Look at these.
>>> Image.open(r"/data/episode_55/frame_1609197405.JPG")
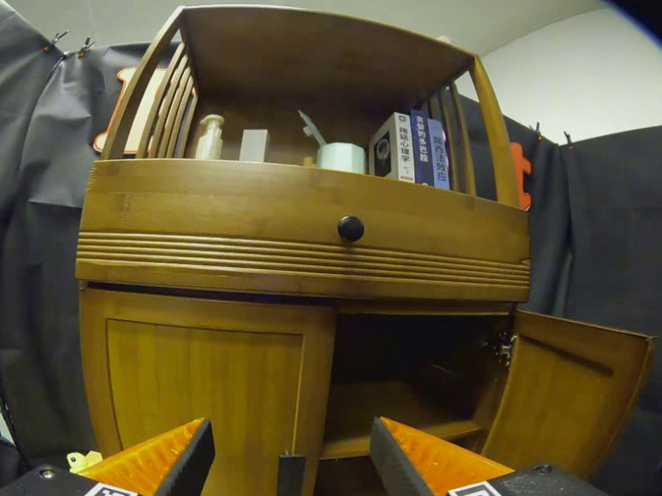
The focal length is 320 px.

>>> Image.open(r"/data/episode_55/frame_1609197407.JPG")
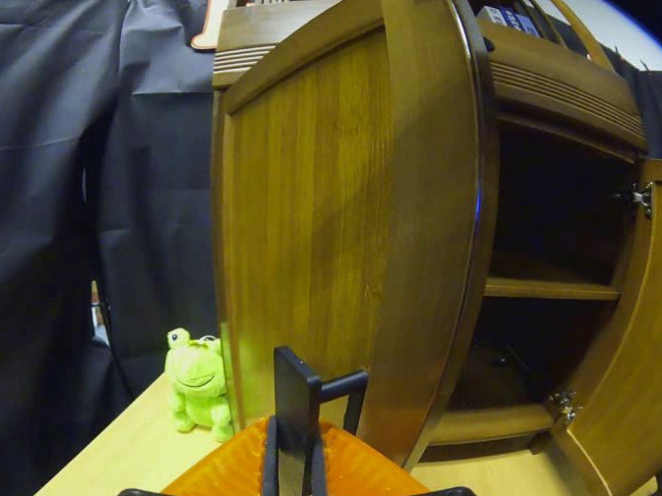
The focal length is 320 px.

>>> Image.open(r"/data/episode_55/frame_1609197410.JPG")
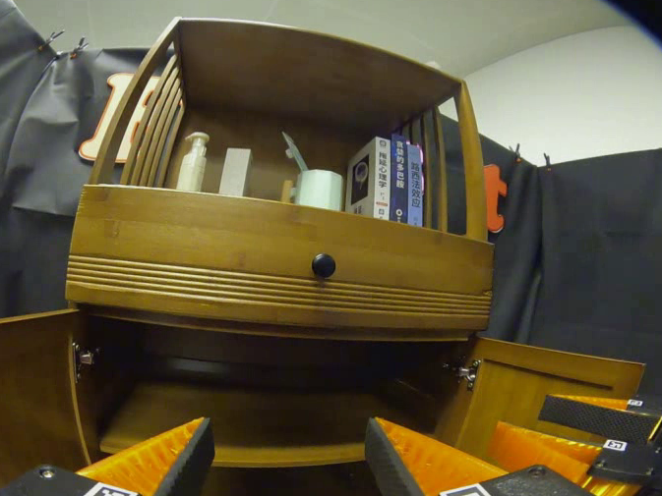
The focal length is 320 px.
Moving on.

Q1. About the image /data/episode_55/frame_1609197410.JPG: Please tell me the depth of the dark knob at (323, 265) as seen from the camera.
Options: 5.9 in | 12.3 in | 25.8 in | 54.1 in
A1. 12.3 in

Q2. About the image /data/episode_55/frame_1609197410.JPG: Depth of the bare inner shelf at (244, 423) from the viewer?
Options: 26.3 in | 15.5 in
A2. 15.5 in

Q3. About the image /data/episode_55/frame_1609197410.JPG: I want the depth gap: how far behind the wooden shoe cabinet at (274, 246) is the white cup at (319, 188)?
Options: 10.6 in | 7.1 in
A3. 7.1 in

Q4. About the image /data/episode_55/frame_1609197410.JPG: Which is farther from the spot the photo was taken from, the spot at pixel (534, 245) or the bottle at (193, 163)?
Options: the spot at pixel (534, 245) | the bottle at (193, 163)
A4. the spot at pixel (534, 245)

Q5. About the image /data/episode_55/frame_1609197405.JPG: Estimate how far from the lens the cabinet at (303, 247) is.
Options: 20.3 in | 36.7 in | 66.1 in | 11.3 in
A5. 11.3 in

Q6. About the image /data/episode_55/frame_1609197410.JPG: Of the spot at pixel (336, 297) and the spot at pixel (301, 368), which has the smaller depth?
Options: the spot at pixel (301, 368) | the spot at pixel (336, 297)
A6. the spot at pixel (336, 297)

